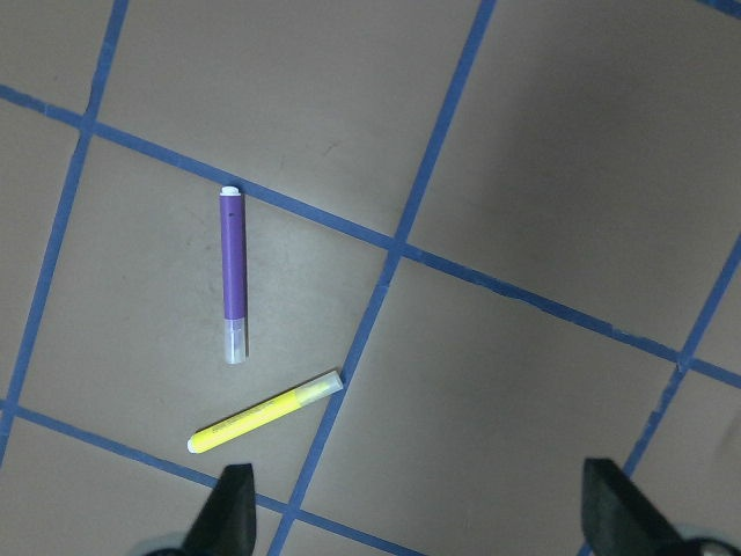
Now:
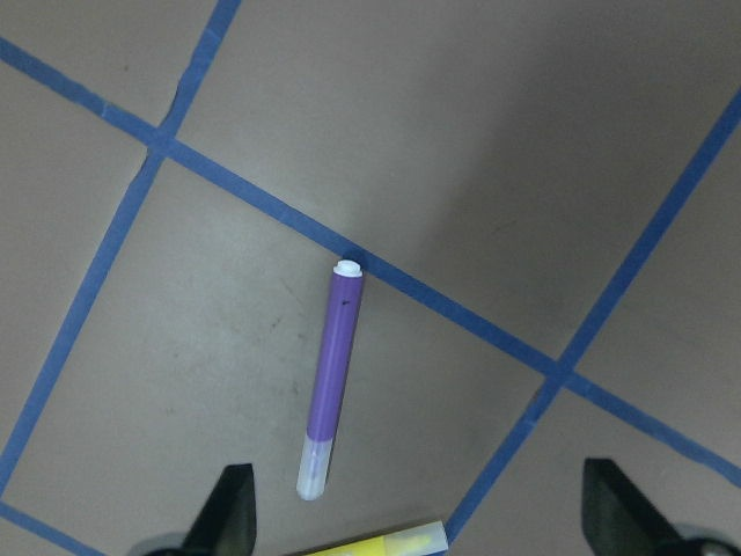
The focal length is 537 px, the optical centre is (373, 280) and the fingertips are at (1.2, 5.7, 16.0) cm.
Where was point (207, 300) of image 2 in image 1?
[139, 232]
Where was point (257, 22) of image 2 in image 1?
[137, 33]
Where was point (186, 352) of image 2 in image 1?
[131, 273]
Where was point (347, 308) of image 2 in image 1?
[233, 218]
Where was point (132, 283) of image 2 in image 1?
[85, 228]
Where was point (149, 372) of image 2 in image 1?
[107, 292]
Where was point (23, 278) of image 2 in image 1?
[9, 237]
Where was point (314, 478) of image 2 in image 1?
[236, 349]
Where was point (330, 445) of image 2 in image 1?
[243, 323]
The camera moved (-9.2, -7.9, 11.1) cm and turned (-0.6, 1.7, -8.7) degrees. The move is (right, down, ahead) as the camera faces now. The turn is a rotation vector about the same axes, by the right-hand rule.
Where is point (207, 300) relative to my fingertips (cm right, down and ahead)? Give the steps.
Same point in image 1: (139, 232)
Lens distortion: small
Corrected for the turn = (139, 232) rotated by (0.6, -1.7, 8.7) degrees = (130, 189)
Shift in y = 189 − 300 = -111 px
Pixels from centre = 189 − 280 = -91 px
Depth = (focal length × move down − pixels from centre × move ahead) ÷ shift = (537 × (-7.9) − (-91) × 11.1) ÷ (-111) = (-4242.3 − (-1010.1)) ÷ (-111) = -3232.2 ÷ (-111) = 29.1 cm
Right of the camera = (x − centre x) × depth ÷ focal length = (207 − 373) × 29.1 ÷ 537 = -9.0 cm
Down from the camera = (y − centre y) × depth ÷ focal length = (300 − 280) × 29.1 ÷ 537 = 1.1 cm
From the fingertips = (right, down, depth) − fingertips = (-9.0, 1.1, 29.1) − (1.2, 5.7, 16.0) = (-10.2, -4.6, 13.1) cm
Between the fingers? no
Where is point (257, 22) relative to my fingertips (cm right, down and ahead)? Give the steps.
Same point in image 1: (137, 33)
Lens distortion: small
Corrected for the turn = (137, 33) rotated by (0.6, -1.7, 8.7) degrees = (158, -12)
Shift in x = 158 − 257 = -99 px
Pixels from centre = 158 − 373 = -215 px
Depth = (focal length × move right − pixels from centre × move ahead) ÷ shift = (537 × (-9.2) − (-215) × 11.1) ÷ (-99) = (-4940.4 − (-2386.5)) ÷ (-99) = -2553.9 ÷ (-99) = 25.8 cm
Right of the camera = (x − centre x) × depth ÷ focal length = (257 − 373) × 25.8 ÷ 537 = -5.6 cm
Down from the camera = (y − centre y) × depth ÷ focal length = (22 − 280) × 25.8 ÷ 537 = -12.4 cm
From the fingertips = (right, down, depth) − fingertips = (-5.6, -12.4, 25.8) − (1.2, 5.7, 16.0) = (-6.8, -18.1, 9.8) cm
Between the fingers? no
